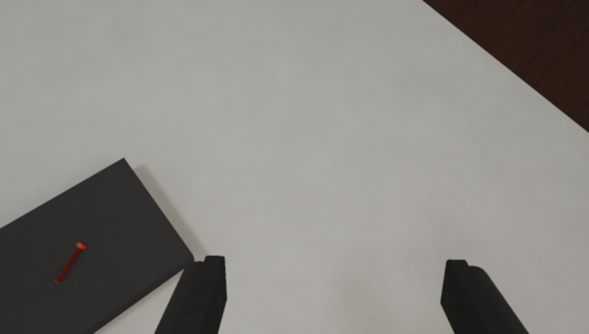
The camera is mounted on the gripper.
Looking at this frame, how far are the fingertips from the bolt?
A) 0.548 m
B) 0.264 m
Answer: B)
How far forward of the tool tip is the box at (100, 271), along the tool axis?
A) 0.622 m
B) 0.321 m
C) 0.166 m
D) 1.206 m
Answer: C)
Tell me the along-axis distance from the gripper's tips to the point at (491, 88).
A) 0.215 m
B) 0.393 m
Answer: B)
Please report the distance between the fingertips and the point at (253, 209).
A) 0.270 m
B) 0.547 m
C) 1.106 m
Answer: A)
